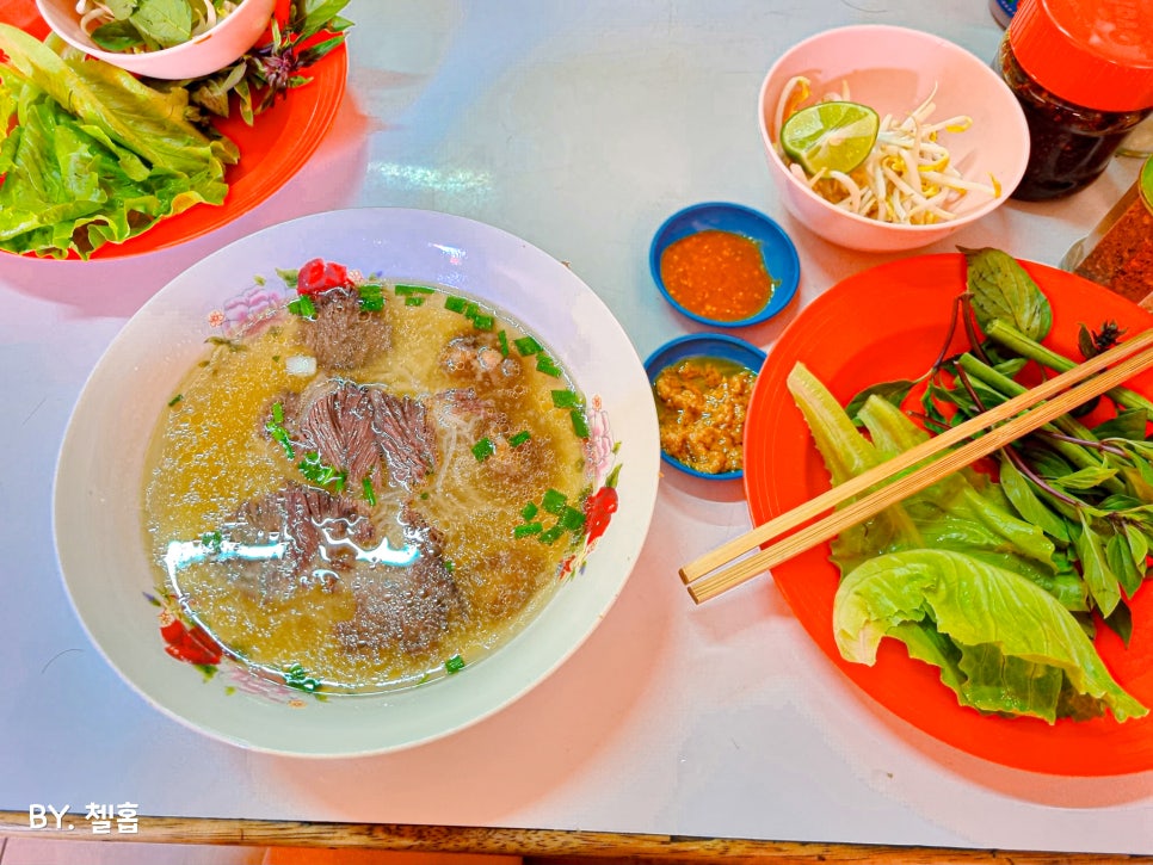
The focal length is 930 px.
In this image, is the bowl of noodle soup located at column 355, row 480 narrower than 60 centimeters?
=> yes
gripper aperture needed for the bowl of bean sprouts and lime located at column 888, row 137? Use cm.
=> Approximately 11.3 centimeters.
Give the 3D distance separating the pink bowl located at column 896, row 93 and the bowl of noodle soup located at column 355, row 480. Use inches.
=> Roughly 11.2 inches.
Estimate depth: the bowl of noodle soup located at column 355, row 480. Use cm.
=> 35.7 centimeters or so.
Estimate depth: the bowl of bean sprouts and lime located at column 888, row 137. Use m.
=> Maybe 0.390 meters.
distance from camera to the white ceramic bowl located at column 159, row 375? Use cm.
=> I'd say 35.5 centimeters.
